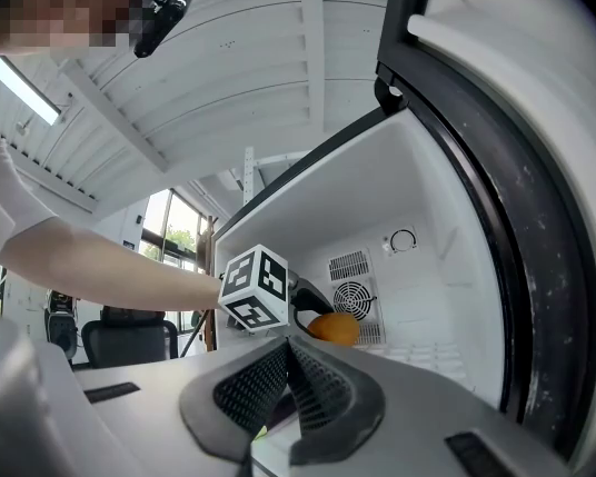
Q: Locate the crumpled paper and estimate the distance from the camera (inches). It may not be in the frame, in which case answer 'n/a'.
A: n/a
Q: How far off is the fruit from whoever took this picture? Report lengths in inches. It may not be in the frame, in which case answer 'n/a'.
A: 9.5
